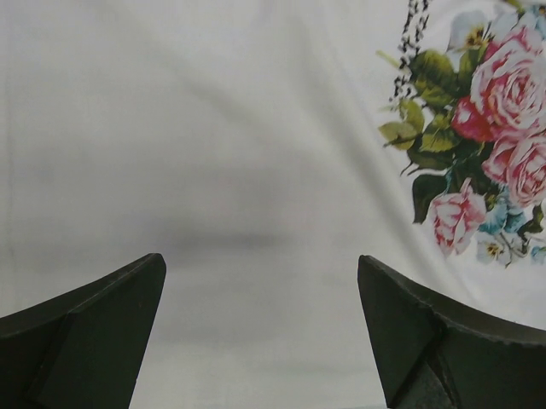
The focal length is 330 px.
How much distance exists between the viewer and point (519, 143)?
24.6cm

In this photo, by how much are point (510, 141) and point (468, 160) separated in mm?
38

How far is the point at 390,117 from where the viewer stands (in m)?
0.218

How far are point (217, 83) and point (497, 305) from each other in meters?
0.273

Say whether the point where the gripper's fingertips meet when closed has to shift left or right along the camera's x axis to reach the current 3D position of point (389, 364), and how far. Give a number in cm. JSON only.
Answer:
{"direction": "right", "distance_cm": 4.4}

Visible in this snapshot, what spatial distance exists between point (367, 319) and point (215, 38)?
0.165 metres

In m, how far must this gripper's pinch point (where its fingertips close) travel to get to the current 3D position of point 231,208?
0.064

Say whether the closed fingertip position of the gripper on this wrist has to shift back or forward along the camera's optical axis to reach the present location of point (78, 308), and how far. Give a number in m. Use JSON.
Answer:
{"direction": "back", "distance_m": 0.064}

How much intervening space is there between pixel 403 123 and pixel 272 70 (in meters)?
0.094

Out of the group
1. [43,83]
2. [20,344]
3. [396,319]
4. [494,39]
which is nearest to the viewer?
[20,344]

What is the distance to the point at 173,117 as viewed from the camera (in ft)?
0.614

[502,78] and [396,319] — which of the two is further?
[502,78]

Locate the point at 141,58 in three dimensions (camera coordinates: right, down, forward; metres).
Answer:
(-0.074, -0.081, 0.178)

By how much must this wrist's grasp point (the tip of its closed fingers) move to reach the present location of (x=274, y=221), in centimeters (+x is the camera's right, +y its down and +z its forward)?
(0.5, -1.5, 6.4)

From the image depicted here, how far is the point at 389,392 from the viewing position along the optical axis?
107 mm

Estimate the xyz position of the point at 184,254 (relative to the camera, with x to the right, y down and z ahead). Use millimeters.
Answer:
(-57, 29, 202)

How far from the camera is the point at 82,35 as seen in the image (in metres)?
0.169

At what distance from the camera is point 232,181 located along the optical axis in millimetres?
201

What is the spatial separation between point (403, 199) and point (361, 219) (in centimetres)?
3.3

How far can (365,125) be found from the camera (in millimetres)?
214

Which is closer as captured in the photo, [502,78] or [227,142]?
[227,142]

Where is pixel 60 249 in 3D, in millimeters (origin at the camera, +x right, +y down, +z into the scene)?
(-123, 24, 185)

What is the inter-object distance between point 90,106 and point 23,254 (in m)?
0.089

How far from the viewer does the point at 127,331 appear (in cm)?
11.0

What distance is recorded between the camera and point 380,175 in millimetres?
222

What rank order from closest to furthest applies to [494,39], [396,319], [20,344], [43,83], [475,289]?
[20,344] → [396,319] → [43,83] → [494,39] → [475,289]

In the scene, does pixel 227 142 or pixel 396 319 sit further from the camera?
pixel 227 142
